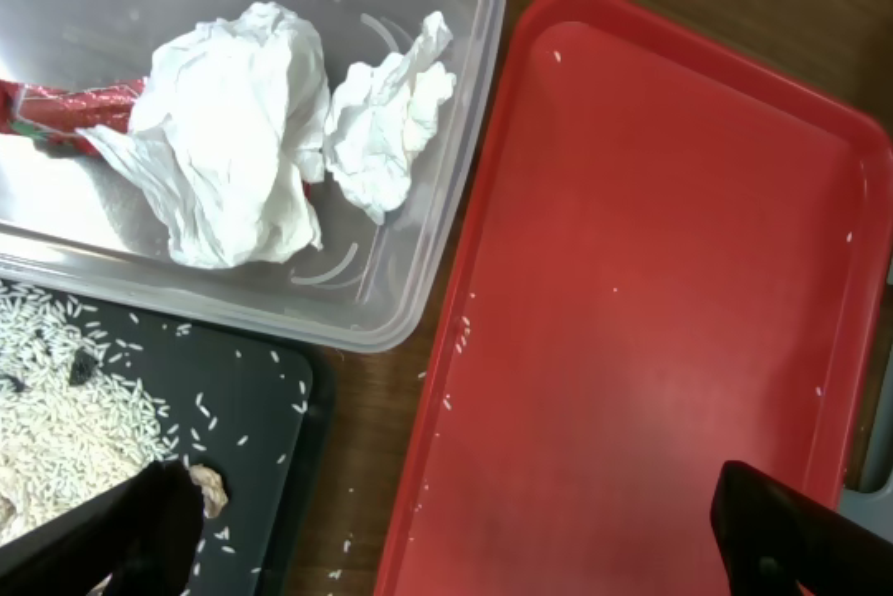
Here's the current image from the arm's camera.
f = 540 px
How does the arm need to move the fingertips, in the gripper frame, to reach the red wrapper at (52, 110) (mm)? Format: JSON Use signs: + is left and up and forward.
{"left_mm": 173, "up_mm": 45, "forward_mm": 169}
